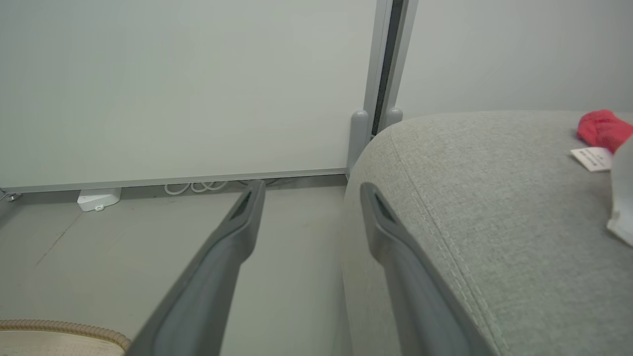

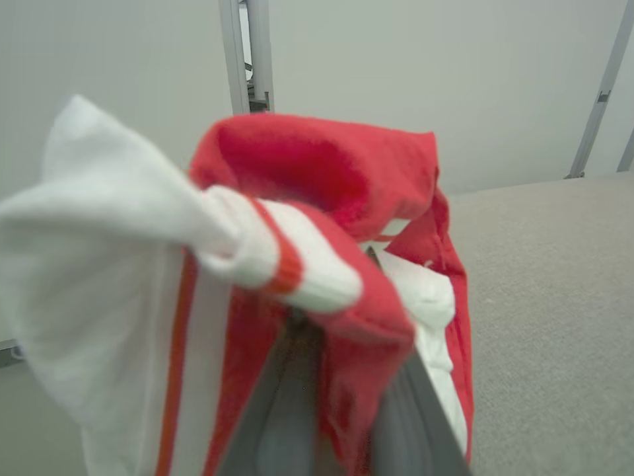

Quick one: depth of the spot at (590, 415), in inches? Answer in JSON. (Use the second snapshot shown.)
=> {"estimate_in": 7.2}
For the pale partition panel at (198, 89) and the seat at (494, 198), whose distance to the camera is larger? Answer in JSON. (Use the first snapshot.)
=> {"estimate": "pale partition panel"}
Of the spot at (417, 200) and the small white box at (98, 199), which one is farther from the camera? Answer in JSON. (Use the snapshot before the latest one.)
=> {"estimate": "small white box at (98, 199)"}
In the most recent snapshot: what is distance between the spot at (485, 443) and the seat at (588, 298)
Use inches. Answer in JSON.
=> {"estimate_in": 7.3}
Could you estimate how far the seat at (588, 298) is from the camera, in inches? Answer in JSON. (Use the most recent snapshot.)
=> {"estimate_in": 10.6}
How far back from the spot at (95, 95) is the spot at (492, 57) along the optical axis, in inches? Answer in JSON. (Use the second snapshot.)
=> {"estimate_in": 8.2}
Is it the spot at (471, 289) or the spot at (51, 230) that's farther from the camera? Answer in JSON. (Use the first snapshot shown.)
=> {"estimate": "spot at (51, 230)"}
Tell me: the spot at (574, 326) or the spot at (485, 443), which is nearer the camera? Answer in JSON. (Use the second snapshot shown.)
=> {"estimate": "spot at (485, 443)"}
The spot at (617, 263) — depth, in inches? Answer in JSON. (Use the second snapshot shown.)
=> {"estimate_in": 12.3}
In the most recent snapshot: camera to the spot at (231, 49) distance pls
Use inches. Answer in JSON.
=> {"estimate_in": 22.3}
